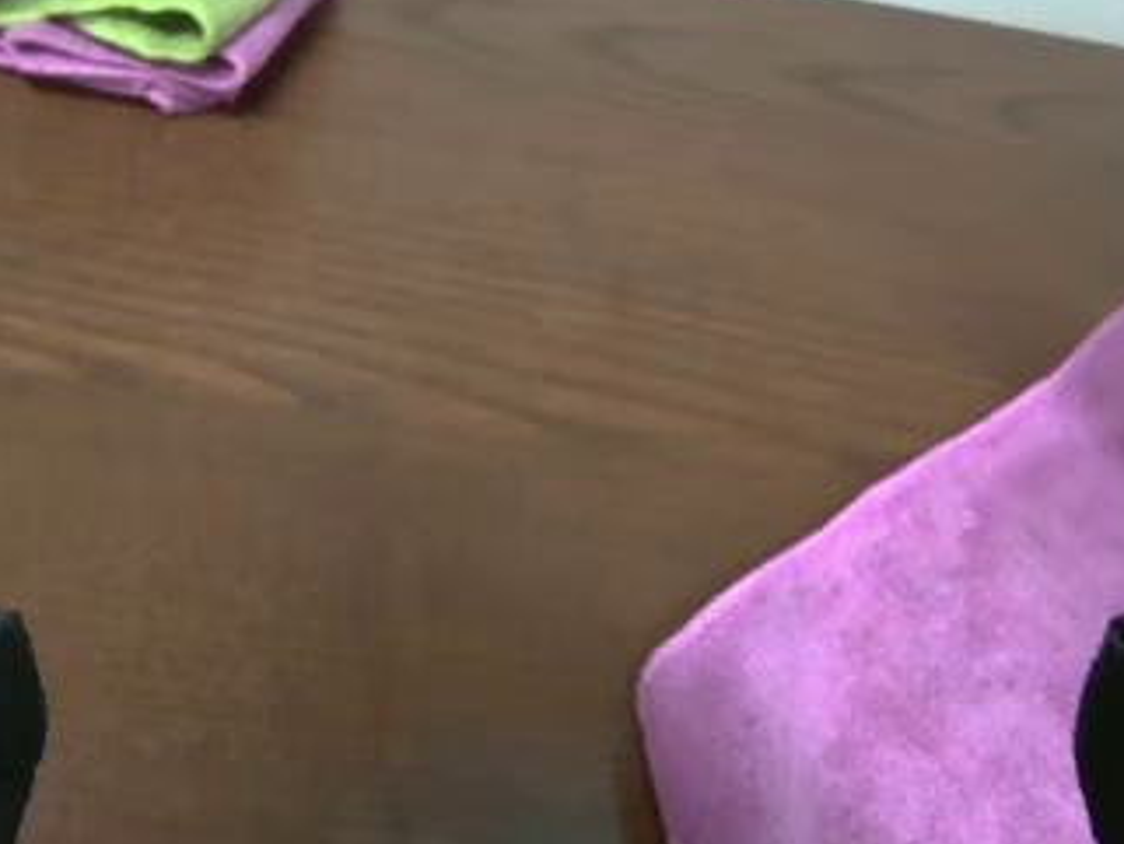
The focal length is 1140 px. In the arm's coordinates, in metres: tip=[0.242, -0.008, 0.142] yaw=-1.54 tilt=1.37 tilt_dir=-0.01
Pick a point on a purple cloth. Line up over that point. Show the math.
Purple cloth: at (57, 54)
Going straight down, the gripper lands: below the picture
Gap right in the picture ≈ -0.156 m
Gap up in the picture ≈ 0.313 m
Picture right, in the arm's axes = (cos(yaw), sin(yaw)) = (cos(-1.54), sin(-1.54)) = (0.031, -1.000)
Picture up, in the arm's axes = (-sin(yaw), cos(yaw)) = (1.000, 0.031)
Move = gap right × picture right + gap up × picture up = -0.156 × (0.031, -1.000) + 0.313 × (1.000, 0.031) = (0.308, 0.166) m
Goal = tip + move = (0.242, -0.008) + (0.308, 0.166) = (0.550, 0.158) m
Distance to move = √(0.308² + 0.166²) = 0.350 m
Lined up before the move (within 0.02 m)? 0.350 ≥ 0.02, so no
